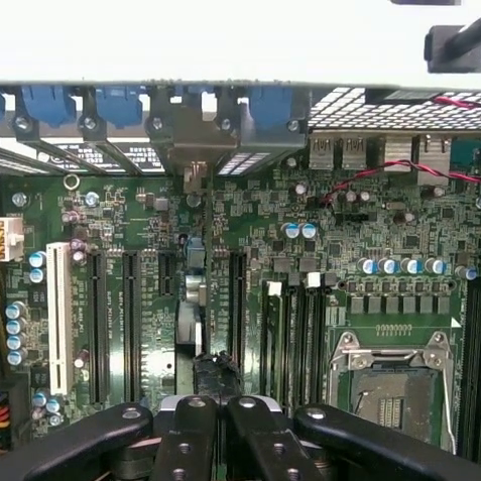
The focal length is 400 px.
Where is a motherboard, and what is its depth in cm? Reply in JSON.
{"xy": [316, 281], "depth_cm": 21.6}
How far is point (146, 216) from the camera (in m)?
0.230
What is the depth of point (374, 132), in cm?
19.3
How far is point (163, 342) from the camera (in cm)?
23.7
